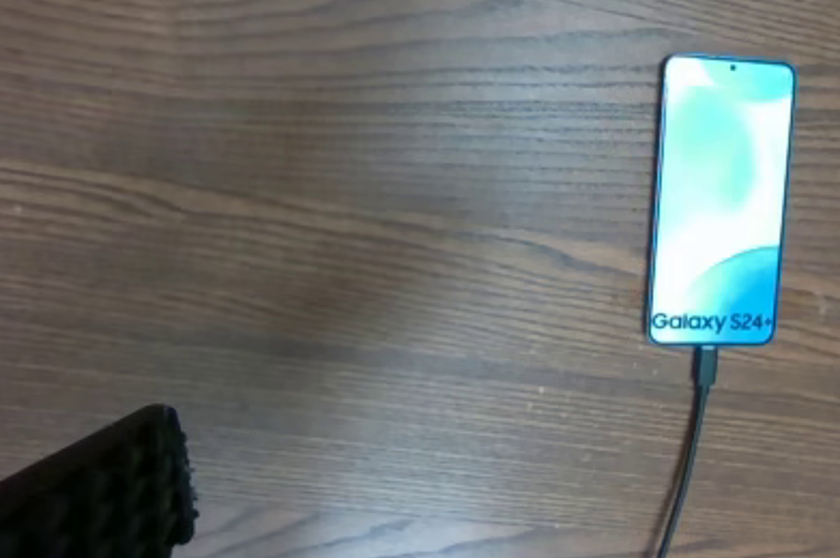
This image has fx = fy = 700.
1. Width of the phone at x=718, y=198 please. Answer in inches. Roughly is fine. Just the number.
3
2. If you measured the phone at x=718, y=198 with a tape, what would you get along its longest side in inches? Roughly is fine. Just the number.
6
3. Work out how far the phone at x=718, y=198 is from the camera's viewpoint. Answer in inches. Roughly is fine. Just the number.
15
